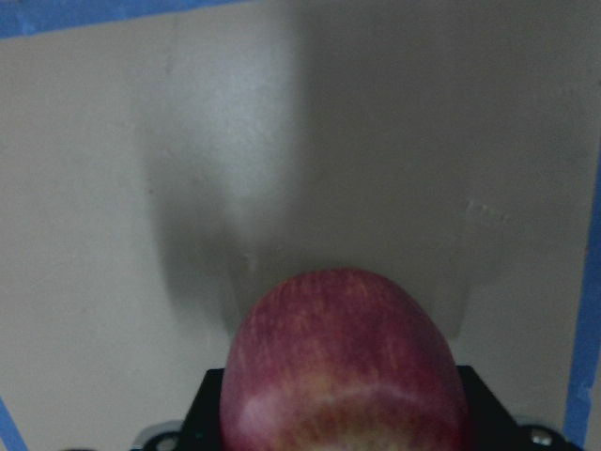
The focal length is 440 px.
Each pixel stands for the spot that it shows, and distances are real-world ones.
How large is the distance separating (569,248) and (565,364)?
50 mm

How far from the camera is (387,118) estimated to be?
13.0 cm

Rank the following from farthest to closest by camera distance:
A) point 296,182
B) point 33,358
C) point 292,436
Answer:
point 33,358 → point 296,182 → point 292,436

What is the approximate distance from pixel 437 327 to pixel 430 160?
55 mm

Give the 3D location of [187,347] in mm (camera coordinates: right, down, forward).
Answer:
(-44, 45, 165)

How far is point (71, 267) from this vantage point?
15.3 cm

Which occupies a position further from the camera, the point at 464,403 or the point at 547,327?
the point at 547,327

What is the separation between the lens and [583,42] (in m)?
0.119

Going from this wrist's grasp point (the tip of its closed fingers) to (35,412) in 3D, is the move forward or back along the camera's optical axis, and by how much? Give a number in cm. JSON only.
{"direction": "forward", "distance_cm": 2.1}

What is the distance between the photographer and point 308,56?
0.123m

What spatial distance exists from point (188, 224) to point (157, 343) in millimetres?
52

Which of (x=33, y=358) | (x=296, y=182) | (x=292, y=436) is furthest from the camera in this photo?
(x=33, y=358)

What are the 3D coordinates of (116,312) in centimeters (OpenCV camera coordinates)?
(-6.8, 3.1, 16.0)

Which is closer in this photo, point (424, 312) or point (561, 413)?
point (424, 312)

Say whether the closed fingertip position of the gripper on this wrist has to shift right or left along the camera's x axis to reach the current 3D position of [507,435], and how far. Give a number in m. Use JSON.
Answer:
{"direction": "right", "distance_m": 0.036}

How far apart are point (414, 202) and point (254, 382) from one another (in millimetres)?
74

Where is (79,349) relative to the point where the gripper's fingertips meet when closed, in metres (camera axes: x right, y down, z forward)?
(-0.098, -0.011, 0.007)

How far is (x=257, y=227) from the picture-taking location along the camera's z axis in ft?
0.475

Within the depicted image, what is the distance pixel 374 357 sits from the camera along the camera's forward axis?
0.358 feet

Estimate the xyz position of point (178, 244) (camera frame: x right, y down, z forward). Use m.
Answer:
(-0.042, 0.006, 0.148)

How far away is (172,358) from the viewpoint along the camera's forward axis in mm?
167

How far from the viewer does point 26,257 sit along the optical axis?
152 millimetres

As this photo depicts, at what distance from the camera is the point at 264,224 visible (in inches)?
5.68

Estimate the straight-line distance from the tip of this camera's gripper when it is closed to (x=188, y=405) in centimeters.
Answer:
6.3

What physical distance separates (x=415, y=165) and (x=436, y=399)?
0.068m

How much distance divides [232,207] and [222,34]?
0.052m

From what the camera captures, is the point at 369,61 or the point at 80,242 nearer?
the point at 369,61
